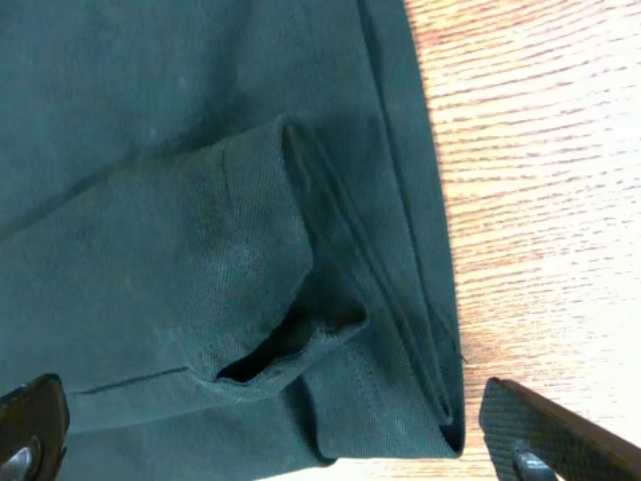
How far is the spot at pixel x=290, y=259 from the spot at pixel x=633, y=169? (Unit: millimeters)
Measured point to point, the spot at pixel x=290, y=259 and the spot at pixel x=633, y=169 are 108 millimeters apart.
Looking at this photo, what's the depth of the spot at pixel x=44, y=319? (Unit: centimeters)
The range from the camera to the spot at pixel x=44, y=319 is 17.9 centimeters.
